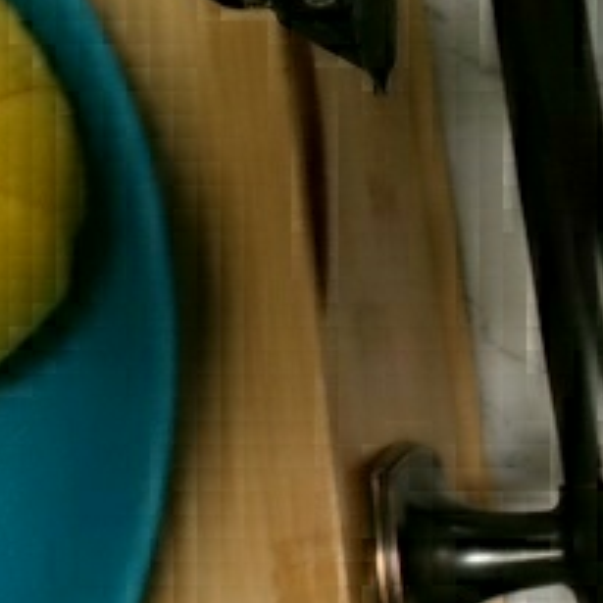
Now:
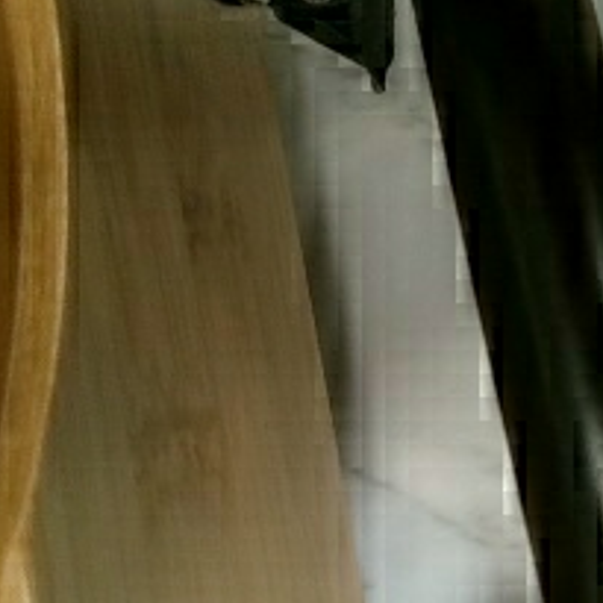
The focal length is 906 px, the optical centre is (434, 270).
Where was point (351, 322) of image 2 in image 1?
[500, 251]
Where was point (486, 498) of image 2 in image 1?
hidden
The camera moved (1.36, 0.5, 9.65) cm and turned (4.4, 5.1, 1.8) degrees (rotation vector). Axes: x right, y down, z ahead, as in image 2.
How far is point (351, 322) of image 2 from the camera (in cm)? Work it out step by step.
In image 1: (500, 251)
Lens distortion: small
Without the rotation = (500, 251) rotated by (-4.4, -5.1, -1.8) degrees = (420, 320)
Parallax in x = 420 - 351 = 69 px
Pixels from centre = 420 - 434 = -14 px
Depth = (focal length × move right - pixels from centre × move ahead) / parallax = (906 × 1.36 - (-14) × 9.65) / 69 = (1232.16 - (-135.1)) / 69 = 1367.26 / 69 = 19.8 cm
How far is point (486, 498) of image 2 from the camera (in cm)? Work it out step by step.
In image 1: hidden, so can't triangulate
Depth by eye ≈ 19.0 cm
